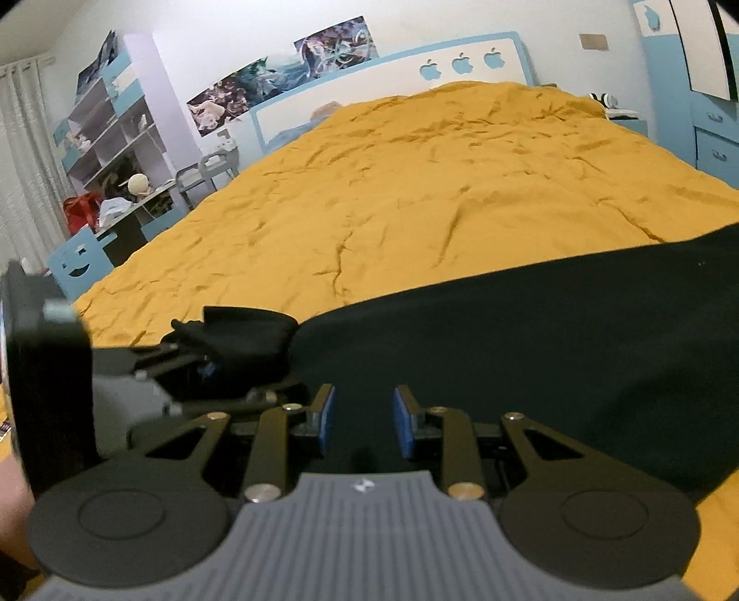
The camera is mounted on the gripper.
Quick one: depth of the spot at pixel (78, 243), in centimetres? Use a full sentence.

The camera sees the spot at pixel (78, 243) at a depth of 160.7 centimetres.

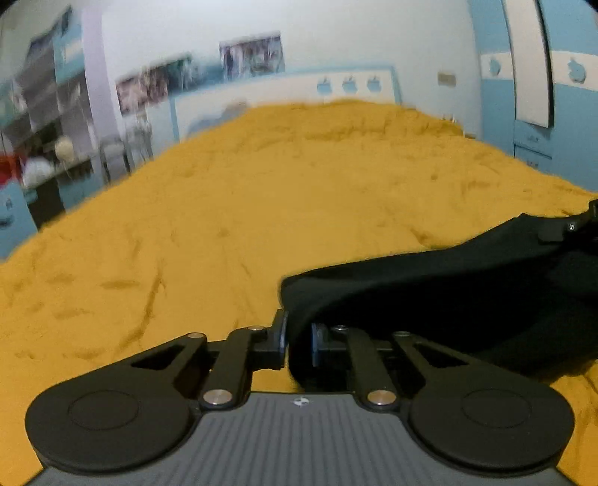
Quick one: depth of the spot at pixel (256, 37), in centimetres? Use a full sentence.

The camera sees the spot at pixel (256, 37) at a depth of 155.8 centimetres.

